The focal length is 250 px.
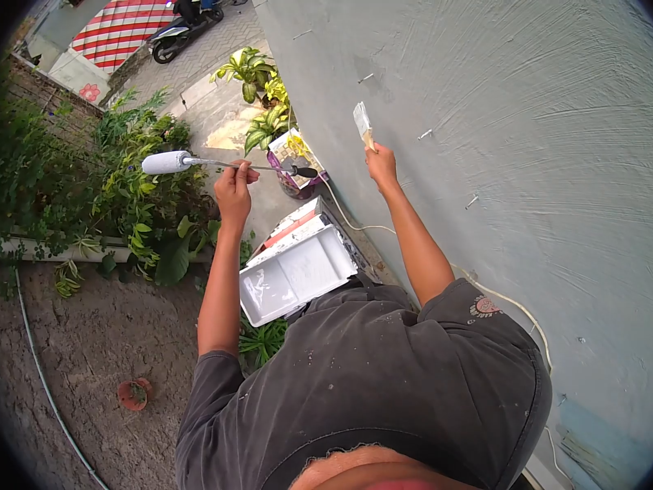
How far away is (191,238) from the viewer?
6.998 ft

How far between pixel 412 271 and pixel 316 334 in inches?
9.59

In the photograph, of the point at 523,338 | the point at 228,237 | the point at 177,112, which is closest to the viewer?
the point at 523,338

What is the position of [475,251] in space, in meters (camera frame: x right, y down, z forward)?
(0.409, 0.019, 0.605)

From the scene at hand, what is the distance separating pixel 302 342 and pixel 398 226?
30.6 centimetres

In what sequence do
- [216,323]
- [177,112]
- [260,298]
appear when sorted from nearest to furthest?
[216,323], [260,298], [177,112]

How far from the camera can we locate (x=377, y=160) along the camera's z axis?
0.526 meters

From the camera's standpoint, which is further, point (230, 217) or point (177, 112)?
point (177, 112)

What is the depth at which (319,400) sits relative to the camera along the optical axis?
0.209 meters

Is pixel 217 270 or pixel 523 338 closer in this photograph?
pixel 523 338

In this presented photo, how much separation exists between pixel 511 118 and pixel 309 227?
1.896ft

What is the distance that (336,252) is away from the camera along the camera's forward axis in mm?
707

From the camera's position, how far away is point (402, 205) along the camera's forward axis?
493 mm

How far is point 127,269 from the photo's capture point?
142.2 centimetres

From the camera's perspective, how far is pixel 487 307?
0.277m

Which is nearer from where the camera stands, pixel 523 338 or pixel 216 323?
pixel 523 338

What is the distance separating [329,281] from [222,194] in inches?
14.24

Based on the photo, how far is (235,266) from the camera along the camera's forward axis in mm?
475

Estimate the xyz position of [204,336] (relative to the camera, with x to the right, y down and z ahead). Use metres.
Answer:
(-0.231, 0.172, 0.413)

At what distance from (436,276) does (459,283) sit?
0.293ft

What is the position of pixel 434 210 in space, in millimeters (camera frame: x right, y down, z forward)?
(328, -105, 714)

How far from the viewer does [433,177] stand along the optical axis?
58.4cm

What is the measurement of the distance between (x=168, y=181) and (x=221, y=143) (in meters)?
1.158
